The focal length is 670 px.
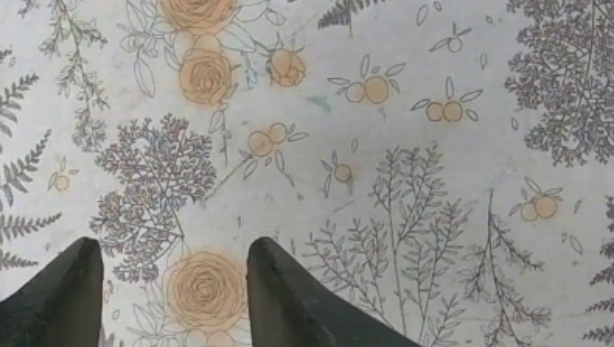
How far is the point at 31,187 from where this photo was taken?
326 mm

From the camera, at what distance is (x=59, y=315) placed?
95 mm

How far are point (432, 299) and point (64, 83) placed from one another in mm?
210

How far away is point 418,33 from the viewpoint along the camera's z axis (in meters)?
0.335

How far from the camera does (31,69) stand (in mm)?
326

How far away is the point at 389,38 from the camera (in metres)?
0.335

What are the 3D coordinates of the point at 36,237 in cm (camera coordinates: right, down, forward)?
(-13.8, 3.3, 32.6)

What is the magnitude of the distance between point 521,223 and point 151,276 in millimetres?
178

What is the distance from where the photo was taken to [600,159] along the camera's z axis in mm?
339

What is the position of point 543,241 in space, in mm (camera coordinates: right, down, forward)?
(107, 32, 338)

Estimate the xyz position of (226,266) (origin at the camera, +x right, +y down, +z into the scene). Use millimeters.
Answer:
(-41, 46, 331)

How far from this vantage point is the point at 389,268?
335 millimetres

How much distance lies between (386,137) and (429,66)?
0.129ft

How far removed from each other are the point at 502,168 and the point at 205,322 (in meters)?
0.159

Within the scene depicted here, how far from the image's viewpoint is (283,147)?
0.332 meters

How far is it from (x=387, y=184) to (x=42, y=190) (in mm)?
172

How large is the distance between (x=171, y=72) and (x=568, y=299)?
0.706ft

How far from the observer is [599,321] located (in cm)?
33.9
